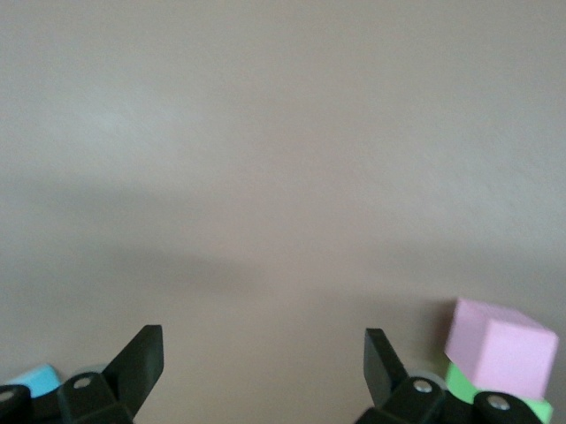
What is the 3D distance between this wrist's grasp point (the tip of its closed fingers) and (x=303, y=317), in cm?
20.8

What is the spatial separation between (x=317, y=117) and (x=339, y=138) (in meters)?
0.03

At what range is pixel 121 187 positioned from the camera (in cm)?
36.4

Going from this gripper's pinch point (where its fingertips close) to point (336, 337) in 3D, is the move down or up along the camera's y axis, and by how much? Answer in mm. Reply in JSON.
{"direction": "down", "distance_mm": 68}

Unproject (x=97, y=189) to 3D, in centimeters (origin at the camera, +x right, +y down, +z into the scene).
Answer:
(-20.2, -2.8, 36.5)

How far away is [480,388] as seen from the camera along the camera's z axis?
29.2cm

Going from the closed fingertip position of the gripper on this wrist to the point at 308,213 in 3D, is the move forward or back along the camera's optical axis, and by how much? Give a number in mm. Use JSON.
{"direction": "forward", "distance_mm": 192}

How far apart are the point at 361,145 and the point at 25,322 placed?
0.42 meters

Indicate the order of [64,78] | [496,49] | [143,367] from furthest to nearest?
[64,78]
[496,49]
[143,367]

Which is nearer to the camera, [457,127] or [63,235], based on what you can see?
[457,127]

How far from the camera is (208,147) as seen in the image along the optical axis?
0.36 m

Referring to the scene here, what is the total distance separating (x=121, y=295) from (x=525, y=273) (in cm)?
42.9

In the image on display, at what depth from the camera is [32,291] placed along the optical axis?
377mm

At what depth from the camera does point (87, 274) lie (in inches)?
14.67

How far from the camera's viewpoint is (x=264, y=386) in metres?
0.37

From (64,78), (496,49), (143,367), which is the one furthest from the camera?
(64,78)

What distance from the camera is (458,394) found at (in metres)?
0.32

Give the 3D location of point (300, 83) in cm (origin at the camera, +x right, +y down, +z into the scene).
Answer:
(1.5, -13.5, 34.8)

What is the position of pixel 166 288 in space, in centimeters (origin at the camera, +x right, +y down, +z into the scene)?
(-12.9, 7.9, 36.9)

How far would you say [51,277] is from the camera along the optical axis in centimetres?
37.5

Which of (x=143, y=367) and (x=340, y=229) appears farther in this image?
(x=340, y=229)

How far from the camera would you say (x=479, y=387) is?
11.51 inches

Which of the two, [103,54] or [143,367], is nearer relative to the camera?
[143,367]

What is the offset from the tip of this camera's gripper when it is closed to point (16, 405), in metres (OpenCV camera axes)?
(-0.064, -0.010, -0.071)

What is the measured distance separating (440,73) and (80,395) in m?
0.38

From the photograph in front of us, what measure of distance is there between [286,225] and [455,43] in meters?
0.25

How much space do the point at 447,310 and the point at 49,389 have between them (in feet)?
1.43
